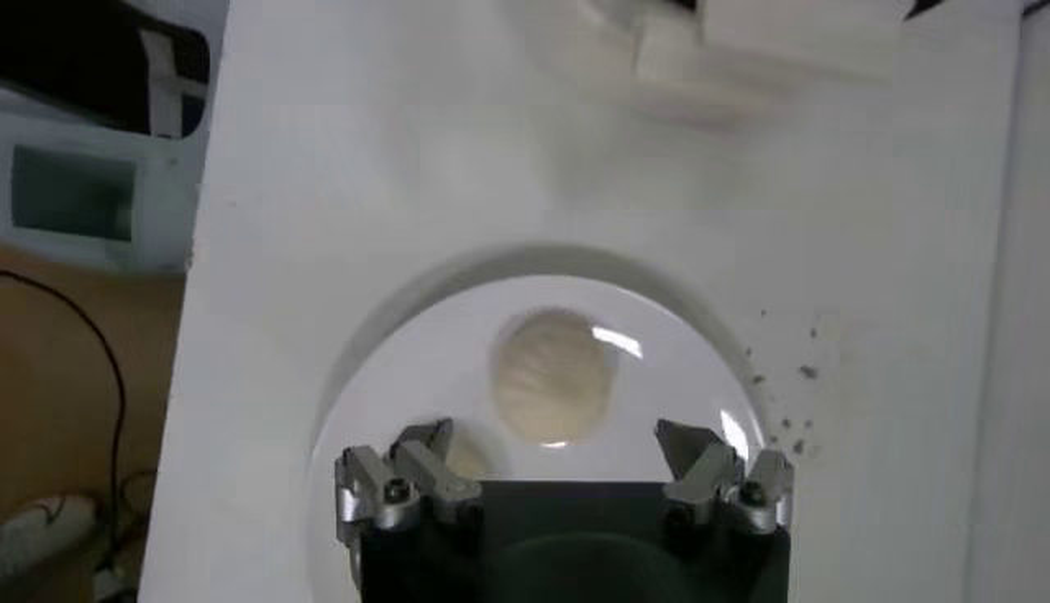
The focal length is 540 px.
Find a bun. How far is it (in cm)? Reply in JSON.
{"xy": [555, 377], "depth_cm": 33.8}
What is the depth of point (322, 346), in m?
0.360
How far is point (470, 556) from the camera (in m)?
0.134
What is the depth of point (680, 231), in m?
0.392
